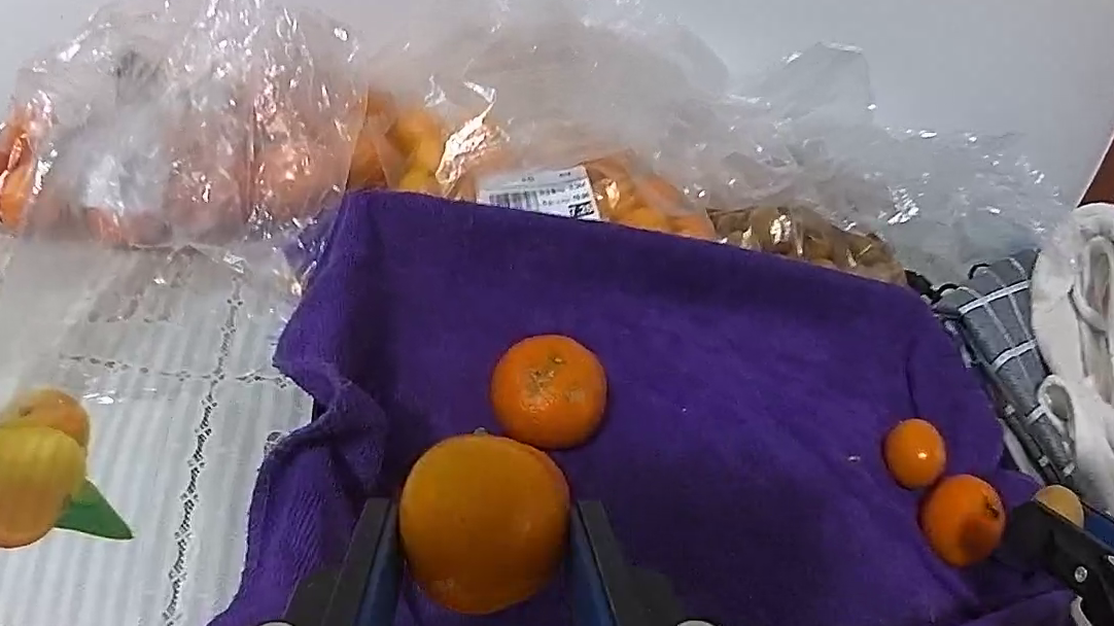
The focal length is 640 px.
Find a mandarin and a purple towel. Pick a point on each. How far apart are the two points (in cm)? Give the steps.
Mandarin: pixel (549, 390), depth ≈ 21.1 cm
Purple towel: pixel (729, 313), depth ≈ 30.1 cm
Offset in the image plane ≈ 10.7 cm
Depth offset = 30.1 - 21.1 = 9.0 cm
Distance = sqrt(offset in the image plane^2 + depth offset^2) = sqrt(10.7^2 + 9.0^2) = 14.0 cm
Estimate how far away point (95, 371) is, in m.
0.211
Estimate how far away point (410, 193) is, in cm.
26.5
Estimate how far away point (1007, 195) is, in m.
0.286
